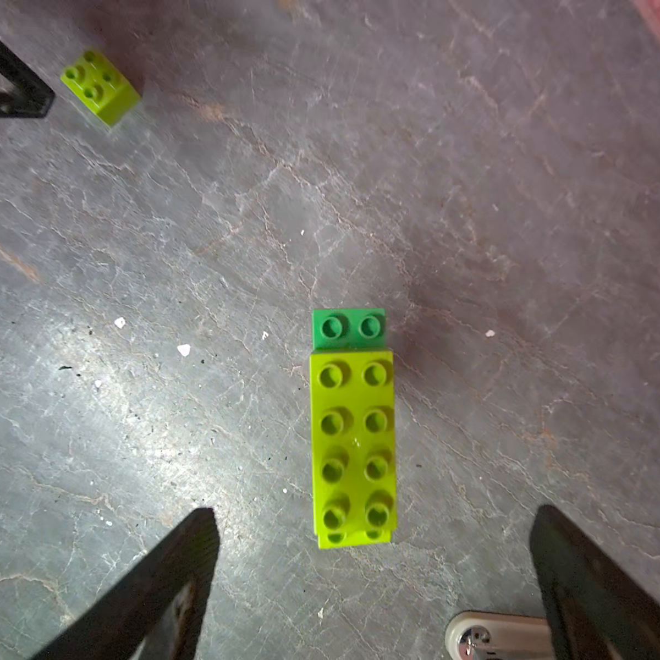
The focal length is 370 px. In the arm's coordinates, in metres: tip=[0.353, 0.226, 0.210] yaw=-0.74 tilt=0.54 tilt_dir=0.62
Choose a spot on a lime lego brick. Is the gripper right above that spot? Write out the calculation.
Lime lego brick: at (351, 377)
Going straight down, the gripper lands at: (357, 476)
Error right in the picture ≈ -0.003 m
Error up in the picture ≈ 0.034 m
Picture right, in the arm's axes = (cos(yaw), sin(yaw)) = (cos(-0.74), sin(-0.74)) = (0.738, -0.674)
Picture up, in the arm's axes = (-sin(yaw), cos(yaw)) = (0.674, 0.738)
Move = error right * picture right + error up * picture up = -0.003 * (0.738, -0.674) + 0.034 * (0.674, 0.738) = (0.021, 0.027) m
Goal = tip + move = (0.353, 0.226) + (0.021, 0.027) = (0.374, 0.253) m
Distance to move = sqrt(0.021^2 + 0.027^2) = 0.034 m
Lined up (within 0.02 m)? 0.034 >= 0.02, so no
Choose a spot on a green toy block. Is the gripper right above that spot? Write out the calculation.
Green toy block: at (91, 76)
Going straight down, the gripper lands at: (357, 476)
Error right in the picture ≈ -0.173 m
Error up in the picture ≈ 0.215 m
Picture right, in the arm's axes = (cos(yaw), sin(yaw)) = (cos(-0.74), sin(-0.74)) = (0.738, -0.674)
Picture up, in the arm's axes = (-sin(yaw), cos(yaw)) = (0.674, 0.738)
Move = error right * picture right + error up * picture up = -0.173 * (0.738, -0.674) + 0.215 * (0.674, 0.738) = (0.017, 0.275) m
Goal = tip + move = (0.353, 0.226) + (0.017, 0.275) = (0.370, 0.501) m
Distance to move = sqrt(0.017^2 + 0.275^2) = 0.276 m
Lined up (within 0.02 m)? 0.276 >= 0.02, so no
